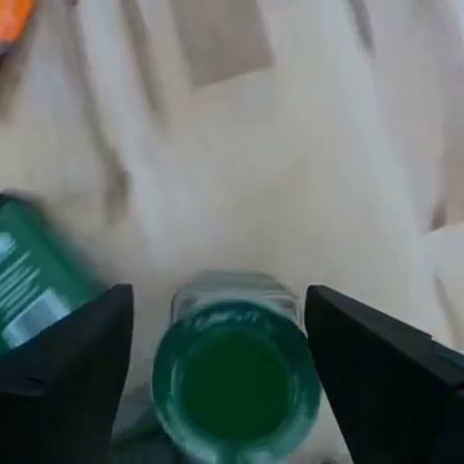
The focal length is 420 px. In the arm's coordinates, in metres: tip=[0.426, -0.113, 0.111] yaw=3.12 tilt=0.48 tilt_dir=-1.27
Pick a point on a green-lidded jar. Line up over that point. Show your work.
Green-lidded jar: pixel (235, 378)
Going straight down, the gripper lands at: (216, 309)
Gap right in the picture ≈ 0.004 m
Gap up in the picture ≈ -0.017 m
Picture right, in the arm's axes = (cos(yaw), sin(yaw)) = (cos(3.12), sin(3.12)) = (-1.000, 0.022)
Picture up, in the arm's axes = (-sin(yaw), cos(yaw)) = (-0.022, -1.000)
Move = gap right · picture right + gap up · picture up = 0.004 · (-1.000, 0.022) + (-0.017) · (-0.022, -1.000) = (-0.004, 0.017) m
New position = tip + move = (0.426, -0.113) + (-0.004, 0.017) = (0.422, -0.096) m
Distance to move = √((-0.004)² + 0.017²) = 0.017 m
Lined up already (within 0.02 m)? 0.017 < 0.02, so yes
